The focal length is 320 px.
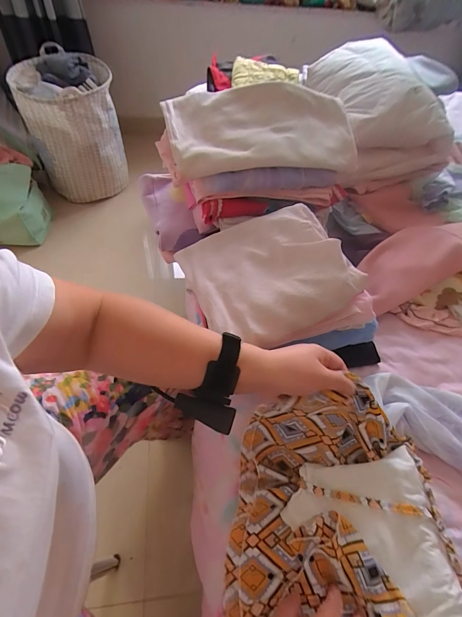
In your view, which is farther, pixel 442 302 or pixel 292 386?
pixel 442 302

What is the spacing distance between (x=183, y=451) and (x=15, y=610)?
2.715ft

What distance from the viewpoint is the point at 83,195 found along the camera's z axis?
1.573m

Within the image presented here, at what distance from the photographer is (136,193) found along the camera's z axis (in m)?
1.555

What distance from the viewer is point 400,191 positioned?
814 millimetres

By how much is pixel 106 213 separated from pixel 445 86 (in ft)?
4.800

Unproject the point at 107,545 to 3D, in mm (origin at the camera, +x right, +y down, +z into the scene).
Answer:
(-317, 610, 831)

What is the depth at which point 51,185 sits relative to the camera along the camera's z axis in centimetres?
156.8

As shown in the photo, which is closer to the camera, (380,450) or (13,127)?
(380,450)

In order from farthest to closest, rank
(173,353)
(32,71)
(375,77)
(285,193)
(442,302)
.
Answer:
(32,71), (375,77), (442,302), (285,193), (173,353)

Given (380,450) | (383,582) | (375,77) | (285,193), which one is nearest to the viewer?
(383,582)

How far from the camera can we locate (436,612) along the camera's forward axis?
0.360m

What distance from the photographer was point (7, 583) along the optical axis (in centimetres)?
17.7

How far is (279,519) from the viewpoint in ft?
1.427

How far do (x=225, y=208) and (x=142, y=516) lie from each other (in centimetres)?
83.8

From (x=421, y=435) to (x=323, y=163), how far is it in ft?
1.589

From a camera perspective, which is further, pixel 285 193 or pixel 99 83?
pixel 99 83

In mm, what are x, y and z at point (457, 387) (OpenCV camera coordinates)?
(410, 143, 584)

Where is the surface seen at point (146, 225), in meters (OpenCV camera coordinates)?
(-0.418, -0.413, 1.600)

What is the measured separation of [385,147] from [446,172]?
246 millimetres

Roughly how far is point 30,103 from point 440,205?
140.0cm

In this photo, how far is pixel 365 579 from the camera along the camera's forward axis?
39.0 centimetres

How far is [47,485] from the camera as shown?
0.205 metres
